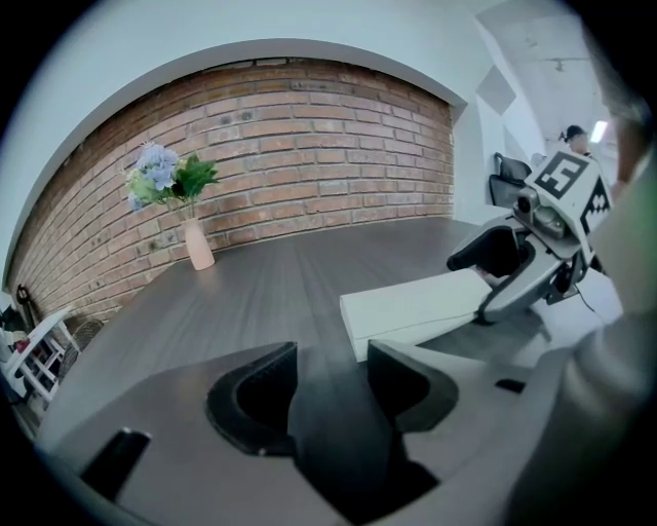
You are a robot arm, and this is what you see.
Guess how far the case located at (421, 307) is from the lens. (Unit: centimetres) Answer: 12.1 cm
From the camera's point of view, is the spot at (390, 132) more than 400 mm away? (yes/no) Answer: Yes
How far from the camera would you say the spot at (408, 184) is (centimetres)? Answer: 63.4 cm
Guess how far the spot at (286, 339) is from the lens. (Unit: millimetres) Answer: 139 mm
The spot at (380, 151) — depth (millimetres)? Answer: 541 mm
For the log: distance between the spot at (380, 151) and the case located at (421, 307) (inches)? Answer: 26.2 in
